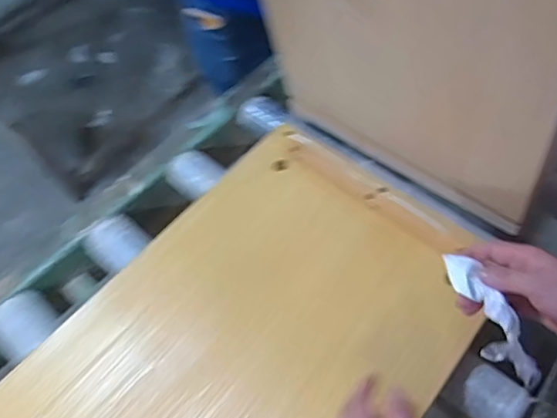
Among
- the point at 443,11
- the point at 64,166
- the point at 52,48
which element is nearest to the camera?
the point at 443,11

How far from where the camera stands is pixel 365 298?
0.67 meters

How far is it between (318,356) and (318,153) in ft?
0.90

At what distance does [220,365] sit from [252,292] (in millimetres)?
92

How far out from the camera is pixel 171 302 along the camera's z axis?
0.69m

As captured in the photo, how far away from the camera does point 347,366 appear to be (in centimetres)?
66.1

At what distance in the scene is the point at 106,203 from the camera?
82.1 cm

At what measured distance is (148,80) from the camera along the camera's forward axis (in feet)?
6.42

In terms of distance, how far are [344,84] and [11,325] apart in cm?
52.8

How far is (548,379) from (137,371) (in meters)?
0.51

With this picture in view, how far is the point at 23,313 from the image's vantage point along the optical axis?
0.76m

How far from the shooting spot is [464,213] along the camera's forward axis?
2.297ft

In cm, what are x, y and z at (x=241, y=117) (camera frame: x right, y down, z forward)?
(-5.8, -15.6, 88.7)

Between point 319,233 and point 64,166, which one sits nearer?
point 319,233

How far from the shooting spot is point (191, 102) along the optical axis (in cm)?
178.0

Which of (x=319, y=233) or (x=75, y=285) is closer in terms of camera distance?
(x=319, y=233)

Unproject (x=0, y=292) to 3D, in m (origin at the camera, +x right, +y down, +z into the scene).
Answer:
(-0.374, 0.108, 0.803)

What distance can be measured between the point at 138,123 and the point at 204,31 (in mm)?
934

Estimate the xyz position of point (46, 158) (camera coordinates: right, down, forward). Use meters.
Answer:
(-0.689, -0.163, 1.698)

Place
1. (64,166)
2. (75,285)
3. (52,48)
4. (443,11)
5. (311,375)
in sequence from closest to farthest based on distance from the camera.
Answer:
(443,11)
(311,375)
(75,285)
(64,166)
(52,48)

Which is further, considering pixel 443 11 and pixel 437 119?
pixel 437 119

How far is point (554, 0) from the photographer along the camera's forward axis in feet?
1.22

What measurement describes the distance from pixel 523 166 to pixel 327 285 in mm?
285
